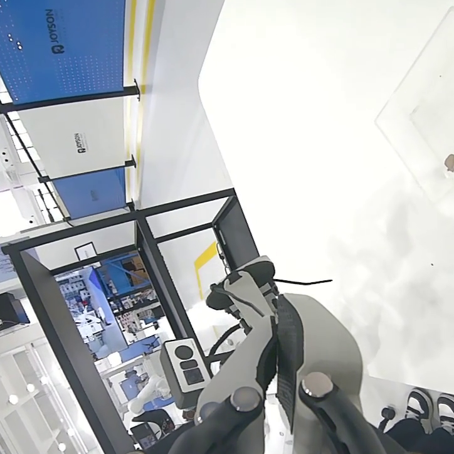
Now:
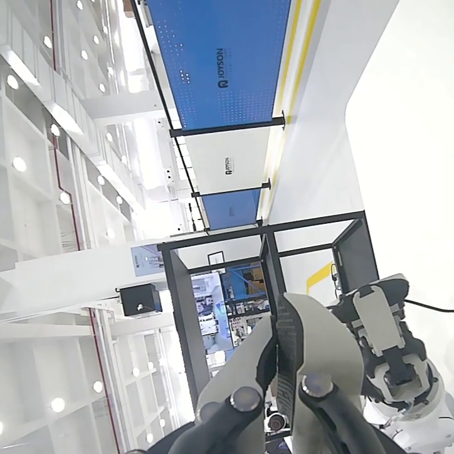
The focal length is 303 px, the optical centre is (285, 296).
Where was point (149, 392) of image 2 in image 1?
[36, 417]
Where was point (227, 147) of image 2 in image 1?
[75, 121]
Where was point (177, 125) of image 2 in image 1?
[5, 98]
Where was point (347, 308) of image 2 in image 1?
[219, 295]
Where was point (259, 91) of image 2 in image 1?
[103, 57]
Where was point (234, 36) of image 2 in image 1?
out of view
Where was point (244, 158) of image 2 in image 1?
[98, 133]
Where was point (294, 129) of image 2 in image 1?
[151, 100]
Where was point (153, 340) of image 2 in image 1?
[26, 357]
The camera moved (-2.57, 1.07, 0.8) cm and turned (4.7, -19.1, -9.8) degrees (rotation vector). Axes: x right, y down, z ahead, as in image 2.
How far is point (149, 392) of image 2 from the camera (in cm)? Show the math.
Same point in image 1: (36, 417)
Lens distortion: too large to triangulate
Estimated depth ≈ 524.3 cm
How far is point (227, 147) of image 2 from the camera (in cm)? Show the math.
Same point in image 1: (75, 121)
Lens distortion: too large to triangulate
Estimated depth ≈ 365.6 cm
